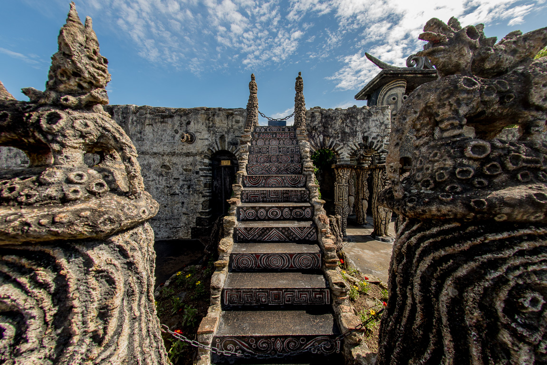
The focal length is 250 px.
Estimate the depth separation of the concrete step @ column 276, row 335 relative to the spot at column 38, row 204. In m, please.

0.85 m

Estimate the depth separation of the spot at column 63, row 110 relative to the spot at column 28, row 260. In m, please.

0.21 m

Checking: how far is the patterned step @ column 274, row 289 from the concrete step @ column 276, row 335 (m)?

0.39 m

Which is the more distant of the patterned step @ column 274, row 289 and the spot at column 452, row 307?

the patterned step @ column 274, row 289

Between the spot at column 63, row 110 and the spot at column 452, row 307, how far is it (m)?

2.38 m

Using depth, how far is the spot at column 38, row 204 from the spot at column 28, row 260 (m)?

0.27 m

